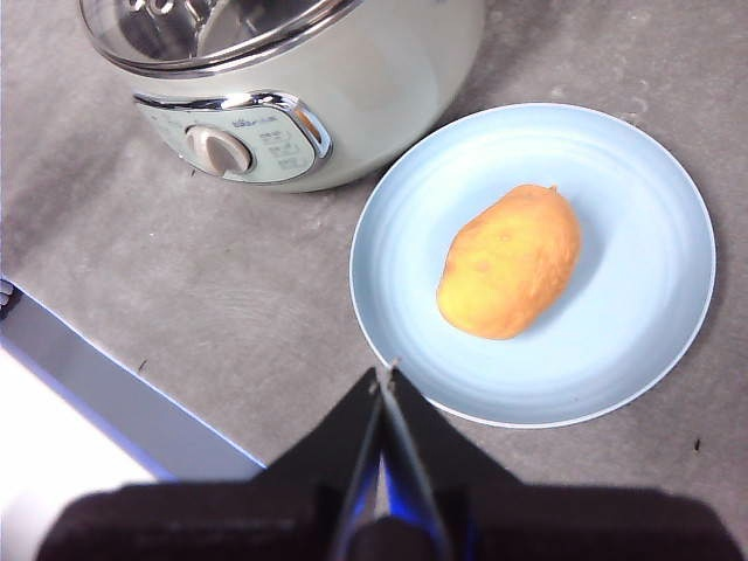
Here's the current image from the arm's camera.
What's bigger in reality, the plate @ (629, 312) or the potato @ (510, 263)?
Options: the potato | the plate
the plate
Direction check: does moving the potato @ (510, 263) to the plate @ (629, 312) mean going left or right in the image?
Options: left | right
right
Horizontal direction for moving the potato @ (510, 263) to the lid @ (146, 35)? (left/right)
Options: right | left
left
As the frame is displayed, does the potato @ (510, 263) sit down or up from the lid @ (146, 35)?
Options: up | down
down
